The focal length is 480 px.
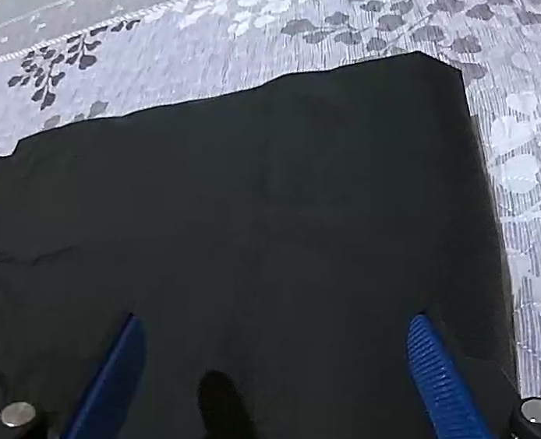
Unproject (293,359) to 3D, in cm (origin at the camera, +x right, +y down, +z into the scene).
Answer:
(0.8, 4.9, 16.1)

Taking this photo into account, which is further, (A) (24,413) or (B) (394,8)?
(B) (394,8)

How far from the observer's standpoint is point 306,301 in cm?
17.1

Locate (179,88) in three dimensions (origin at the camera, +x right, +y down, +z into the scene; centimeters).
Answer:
(-7.0, -10.0, 35.2)

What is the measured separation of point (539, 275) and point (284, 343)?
0.356 feet

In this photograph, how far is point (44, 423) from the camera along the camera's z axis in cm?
7.2

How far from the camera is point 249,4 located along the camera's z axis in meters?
0.404

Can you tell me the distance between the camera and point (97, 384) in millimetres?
89

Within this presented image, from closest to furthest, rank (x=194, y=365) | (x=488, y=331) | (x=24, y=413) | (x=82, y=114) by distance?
(x=24, y=413) < (x=488, y=331) < (x=194, y=365) < (x=82, y=114)

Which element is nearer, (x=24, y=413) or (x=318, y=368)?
(x=24, y=413)

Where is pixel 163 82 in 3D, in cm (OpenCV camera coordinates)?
(-8.7, -11.1, 37.0)

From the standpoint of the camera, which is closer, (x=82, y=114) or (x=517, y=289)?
(x=517, y=289)

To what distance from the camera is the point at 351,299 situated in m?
0.166

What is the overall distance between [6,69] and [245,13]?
13.78 inches

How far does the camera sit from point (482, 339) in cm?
14.4

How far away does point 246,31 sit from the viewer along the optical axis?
0.373m

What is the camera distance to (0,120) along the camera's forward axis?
44.9 cm

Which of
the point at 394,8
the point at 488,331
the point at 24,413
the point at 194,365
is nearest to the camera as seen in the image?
the point at 24,413

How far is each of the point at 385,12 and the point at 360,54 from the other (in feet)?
0.174

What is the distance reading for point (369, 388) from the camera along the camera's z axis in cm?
14.7

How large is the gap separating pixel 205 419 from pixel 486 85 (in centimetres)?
22.3

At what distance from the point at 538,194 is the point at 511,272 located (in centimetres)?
4.1

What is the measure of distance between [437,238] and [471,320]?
0.034 metres
